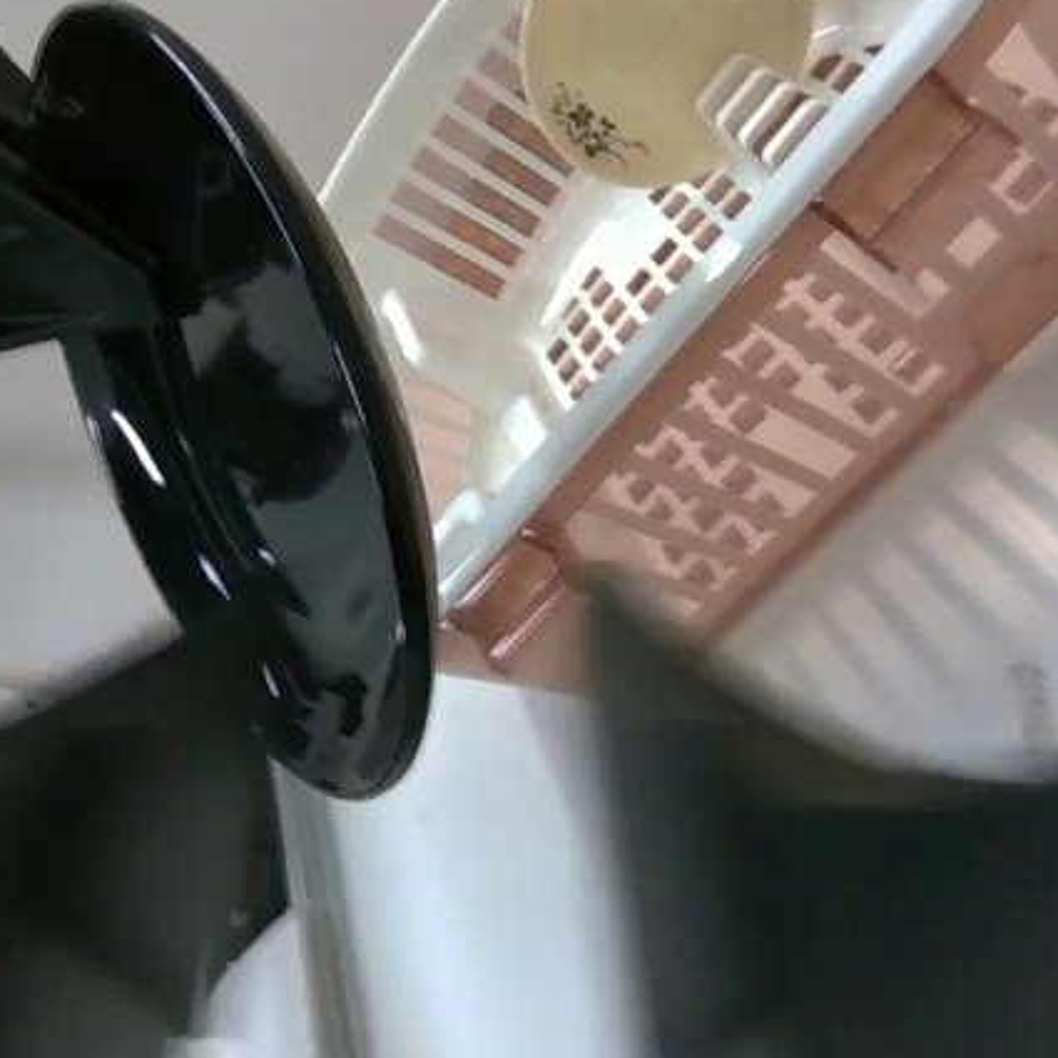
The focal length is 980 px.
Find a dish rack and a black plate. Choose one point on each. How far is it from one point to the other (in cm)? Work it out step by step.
Dish rack: at (658, 384), depth ≈ 29.8 cm
Black plate: at (242, 421), depth ≈ 18.5 cm
Difference across the image ≈ 10.2 cm
Depth difference = 29.8 - 18.5 = 11.3 cm
Distance = √(difference across the image² + depth difference²) = √(10.2² + 11.3²) = 15.2 cm
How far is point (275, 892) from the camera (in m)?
0.637
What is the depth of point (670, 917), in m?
0.079
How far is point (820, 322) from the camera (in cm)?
31.4
